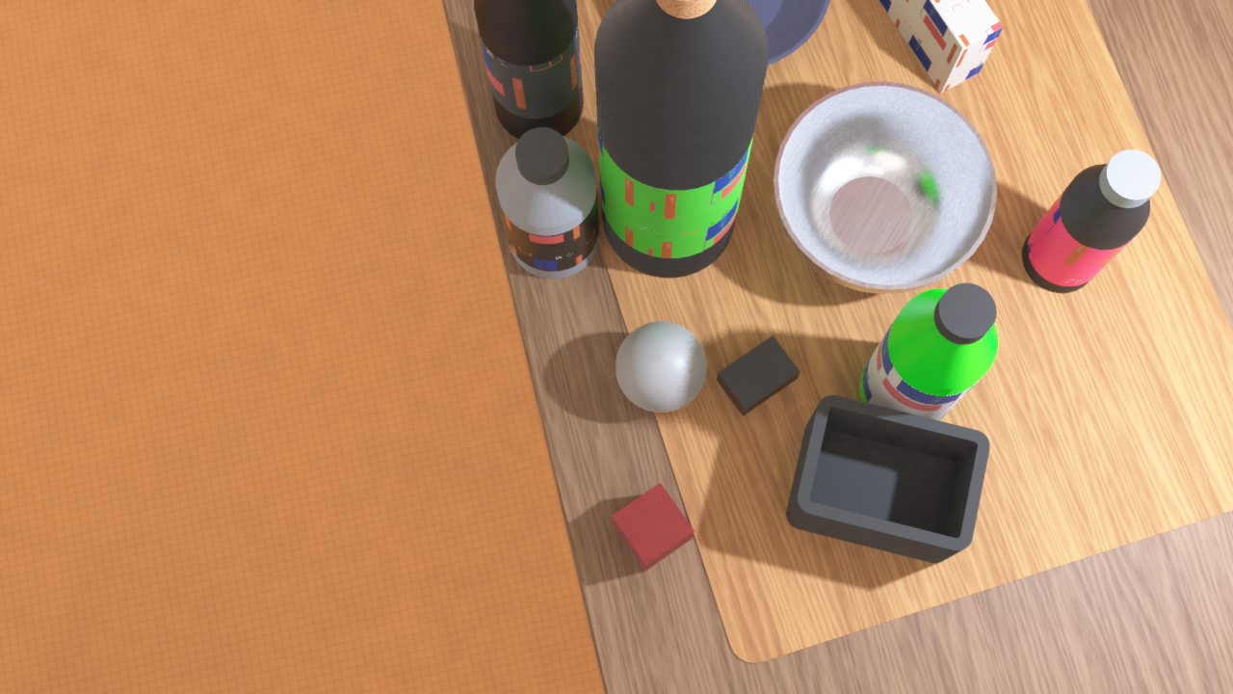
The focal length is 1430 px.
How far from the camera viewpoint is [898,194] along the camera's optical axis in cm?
94.4

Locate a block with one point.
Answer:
(757, 375)

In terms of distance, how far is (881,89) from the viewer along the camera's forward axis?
2.979ft

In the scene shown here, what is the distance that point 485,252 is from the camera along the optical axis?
1.86m

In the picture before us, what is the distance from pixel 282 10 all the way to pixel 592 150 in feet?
3.72

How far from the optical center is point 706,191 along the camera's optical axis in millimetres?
794

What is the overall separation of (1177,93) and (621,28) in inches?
18.26

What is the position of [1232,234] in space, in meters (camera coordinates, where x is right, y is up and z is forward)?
(0.404, 0.074, 0.940)

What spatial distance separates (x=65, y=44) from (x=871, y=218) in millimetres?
1394

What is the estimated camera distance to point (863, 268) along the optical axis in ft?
3.04

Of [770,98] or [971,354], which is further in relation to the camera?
[770,98]

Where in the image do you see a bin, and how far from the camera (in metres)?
(888, 480), 0.895 metres

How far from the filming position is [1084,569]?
0.88 meters

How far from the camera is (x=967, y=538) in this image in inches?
32.52

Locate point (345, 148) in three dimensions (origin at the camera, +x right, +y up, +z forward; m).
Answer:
(-0.359, 0.262, 1.897)

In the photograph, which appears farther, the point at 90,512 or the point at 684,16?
the point at 90,512

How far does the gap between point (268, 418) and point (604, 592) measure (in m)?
1.02

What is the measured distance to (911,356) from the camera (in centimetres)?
78.4

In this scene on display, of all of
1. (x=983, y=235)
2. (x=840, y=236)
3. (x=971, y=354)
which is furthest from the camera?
(x=840, y=236)
